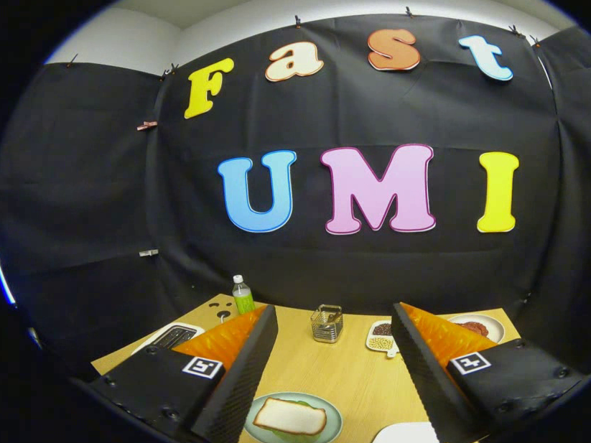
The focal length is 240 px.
[request] closest to cam between the spot at (422, 118) and the spot at (258, 258)? Answer in a sentence.
[reply] Between the spot at (422, 118) and the spot at (258, 258), the lens is nearest to the spot at (422, 118).
[request] Give me the range from the camera to the spot at (235, 72). Answer in a sentence.
[reply] The image puts the spot at (235, 72) at a depth of 76.5 centimeters.
[request] How much further from the camera does the spot at (178, 136) appear to be than the spot at (388, 188)? Answer in a sentence.
[reply] With the spot at (388, 188) set to zero depth, the spot at (178, 136) sits at 27.9 centimeters.
[request] Please estimate how far the spot at (518, 131) lies from the spot at (235, 72). Answer in a sentence.
[reply] The distance of the spot at (518, 131) from the spot at (235, 72) is about 109.3 centimeters.
